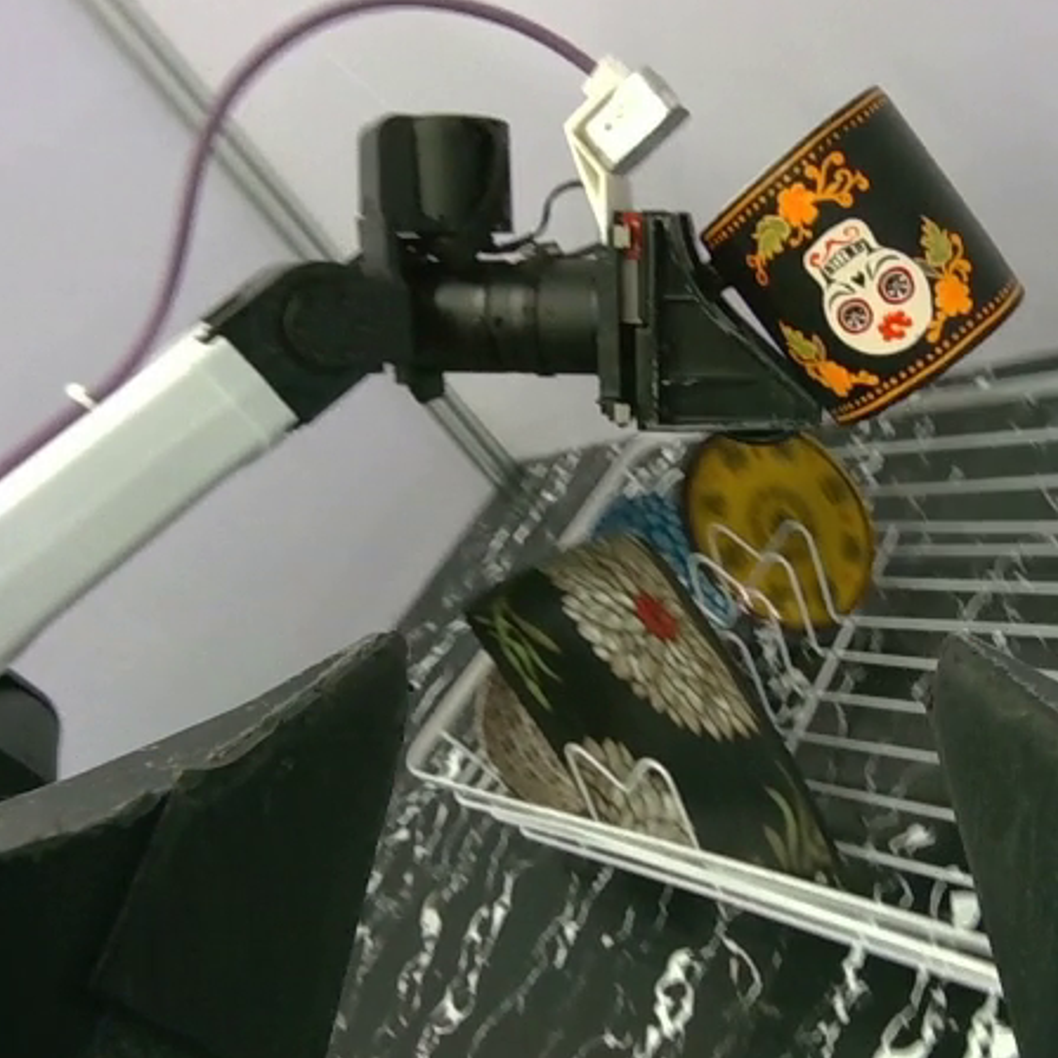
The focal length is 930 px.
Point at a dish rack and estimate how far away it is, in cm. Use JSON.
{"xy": [1042, 501], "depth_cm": 60.0}
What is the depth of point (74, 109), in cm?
81.2
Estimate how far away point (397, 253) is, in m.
0.428
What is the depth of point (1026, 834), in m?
0.108
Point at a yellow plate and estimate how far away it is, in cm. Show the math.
Location: (742, 487)
Edges: (700, 444), (866, 592)
Size in pixels = sqrt((866 - 700)^2 + (592 - 444)^2) = 222 px
Real size ≈ 14.5 cm
Depth = focal length * real size / size in pixels = 930 * 14.5 / 222 = 60.7 cm
